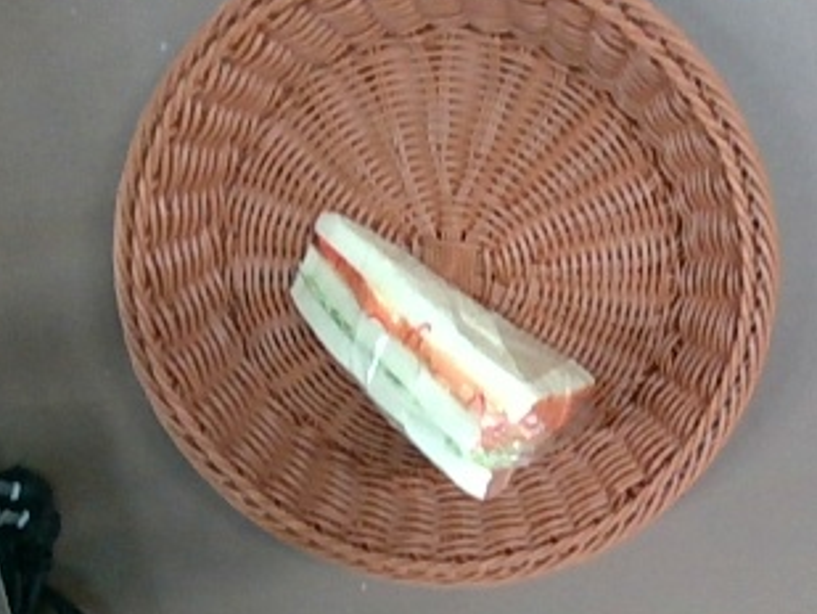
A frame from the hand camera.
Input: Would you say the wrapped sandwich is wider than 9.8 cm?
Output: no
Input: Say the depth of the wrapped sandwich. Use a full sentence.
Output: From the lens, the wrapped sandwich is about 40.6 cm away.
